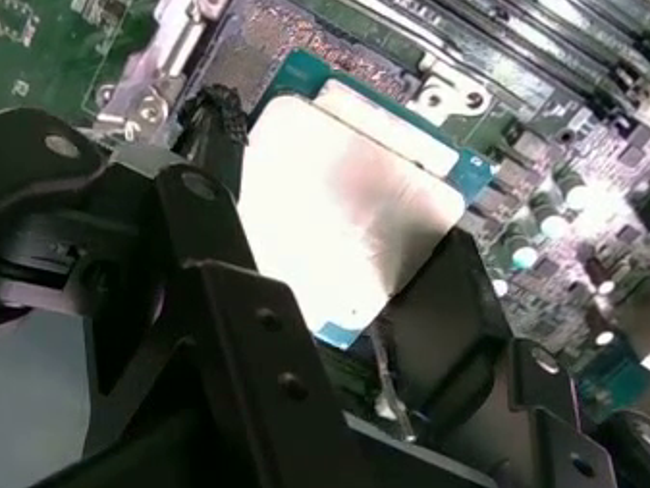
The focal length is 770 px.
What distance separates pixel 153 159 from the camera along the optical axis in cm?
12.4

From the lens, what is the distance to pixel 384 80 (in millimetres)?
227

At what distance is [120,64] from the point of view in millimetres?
226

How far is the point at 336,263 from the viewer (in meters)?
0.159

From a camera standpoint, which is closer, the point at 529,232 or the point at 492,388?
the point at 492,388

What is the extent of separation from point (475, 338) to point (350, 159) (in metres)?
0.041

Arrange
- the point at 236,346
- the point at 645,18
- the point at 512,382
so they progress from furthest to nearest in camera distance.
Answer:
1. the point at 645,18
2. the point at 512,382
3. the point at 236,346

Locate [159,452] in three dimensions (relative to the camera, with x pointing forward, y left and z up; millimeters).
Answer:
(74, 16, -20)

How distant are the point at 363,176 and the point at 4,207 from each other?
0.244ft

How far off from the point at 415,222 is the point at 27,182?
82mm

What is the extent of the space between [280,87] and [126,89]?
0.095 meters

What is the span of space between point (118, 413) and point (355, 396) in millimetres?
204

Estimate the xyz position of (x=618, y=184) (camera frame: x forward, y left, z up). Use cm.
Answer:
(25.1, -9.4, 1.9)

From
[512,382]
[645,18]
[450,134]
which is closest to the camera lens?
[512,382]

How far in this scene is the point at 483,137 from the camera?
242mm

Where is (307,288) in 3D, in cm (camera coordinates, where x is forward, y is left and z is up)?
(16.2, 0.4, -0.9)

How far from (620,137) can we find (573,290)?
5.8cm

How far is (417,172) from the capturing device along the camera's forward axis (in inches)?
5.83

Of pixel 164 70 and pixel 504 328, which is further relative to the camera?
pixel 164 70

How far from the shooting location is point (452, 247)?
15.5 centimetres

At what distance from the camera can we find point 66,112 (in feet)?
0.770

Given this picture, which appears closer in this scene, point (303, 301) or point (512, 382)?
point (512, 382)

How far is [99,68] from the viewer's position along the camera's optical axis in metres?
0.227
